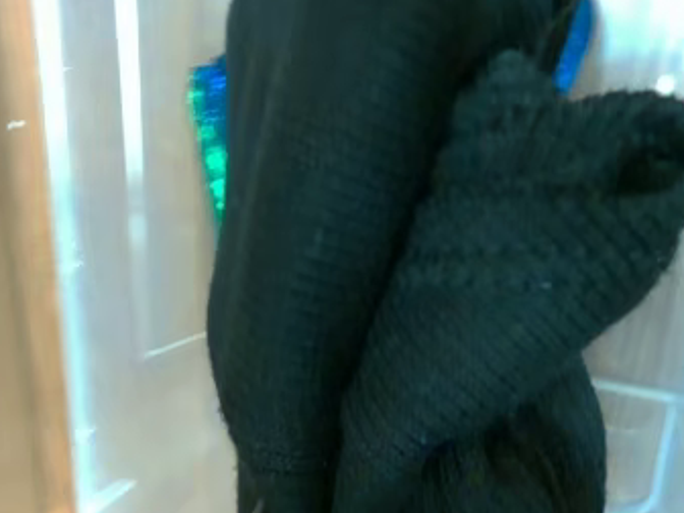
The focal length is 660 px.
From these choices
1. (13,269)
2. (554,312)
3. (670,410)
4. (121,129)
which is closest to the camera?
(554,312)

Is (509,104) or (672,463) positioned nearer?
(509,104)

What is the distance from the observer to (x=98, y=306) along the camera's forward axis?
0.957 feet

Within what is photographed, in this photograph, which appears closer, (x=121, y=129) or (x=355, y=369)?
(x=355, y=369)

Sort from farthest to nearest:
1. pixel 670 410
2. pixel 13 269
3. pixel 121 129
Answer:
pixel 13 269
pixel 670 410
pixel 121 129

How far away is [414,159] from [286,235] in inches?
0.59

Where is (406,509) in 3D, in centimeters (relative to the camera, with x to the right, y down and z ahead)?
(0.7, 2.8, 7.1)

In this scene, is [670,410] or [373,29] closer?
[373,29]

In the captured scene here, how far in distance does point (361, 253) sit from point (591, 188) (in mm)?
24

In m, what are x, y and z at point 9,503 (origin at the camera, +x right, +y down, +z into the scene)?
(-0.261, 0.195, 0.518)

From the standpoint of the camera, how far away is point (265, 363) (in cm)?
7.0

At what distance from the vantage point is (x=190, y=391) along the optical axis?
0.36 m

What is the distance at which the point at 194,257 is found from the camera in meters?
0.34

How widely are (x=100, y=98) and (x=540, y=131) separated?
0.25m

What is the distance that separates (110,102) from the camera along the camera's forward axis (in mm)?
284

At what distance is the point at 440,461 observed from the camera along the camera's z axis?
72 millimetres

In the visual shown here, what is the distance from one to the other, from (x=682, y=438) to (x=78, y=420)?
0.960 ft

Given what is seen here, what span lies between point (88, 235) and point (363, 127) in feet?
0.80

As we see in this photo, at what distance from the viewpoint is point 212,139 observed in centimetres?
30.8

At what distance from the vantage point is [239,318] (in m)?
0.07

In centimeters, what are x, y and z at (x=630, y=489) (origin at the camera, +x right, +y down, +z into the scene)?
(15.3, 12.4, 34.1)

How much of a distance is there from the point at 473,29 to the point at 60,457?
553 mm

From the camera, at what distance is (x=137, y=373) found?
0.32 meters
